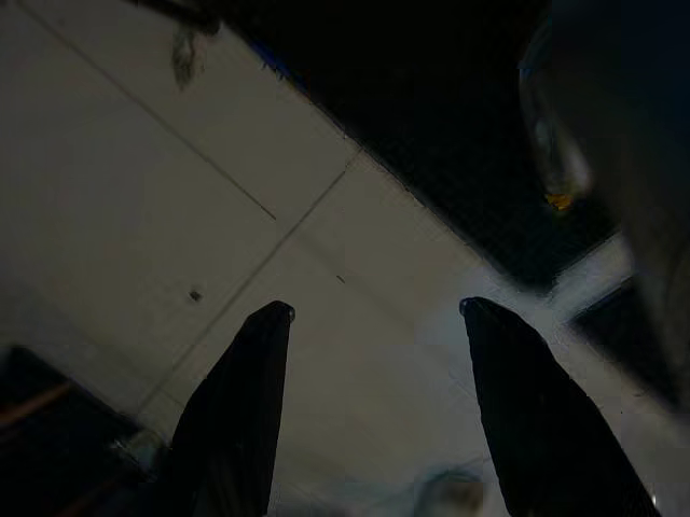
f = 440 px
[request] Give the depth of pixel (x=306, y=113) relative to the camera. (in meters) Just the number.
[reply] 0.651
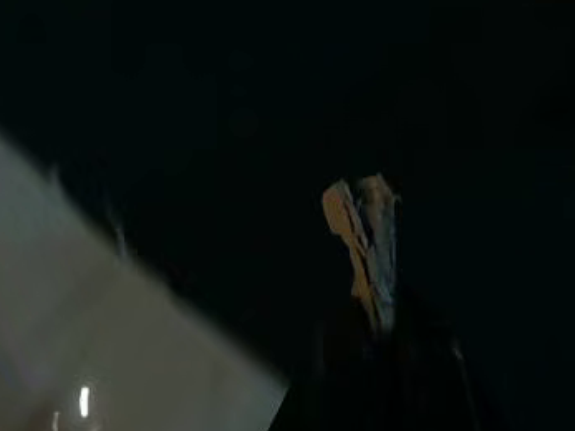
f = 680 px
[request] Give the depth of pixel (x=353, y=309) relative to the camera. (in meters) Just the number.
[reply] 0.105
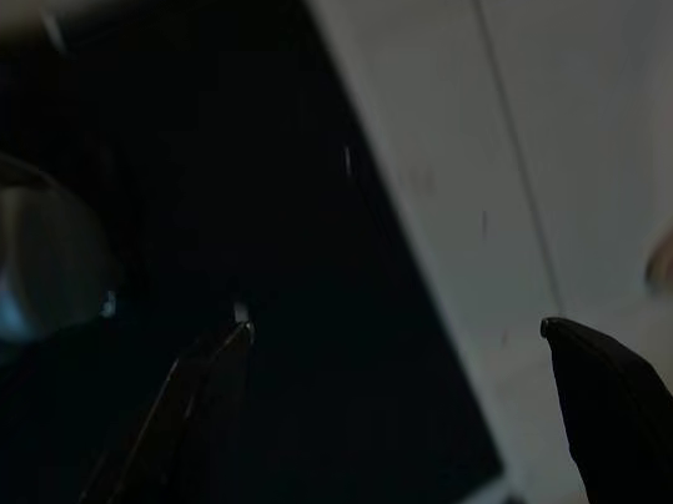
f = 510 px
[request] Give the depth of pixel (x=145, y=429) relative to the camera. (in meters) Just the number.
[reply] 0.071
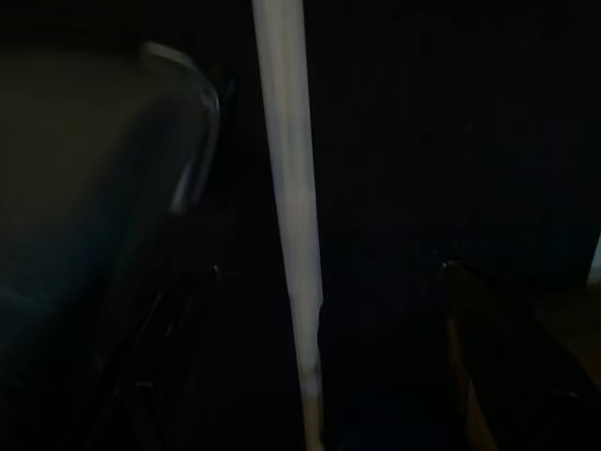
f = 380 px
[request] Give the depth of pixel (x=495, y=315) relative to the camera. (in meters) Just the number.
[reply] 0.080
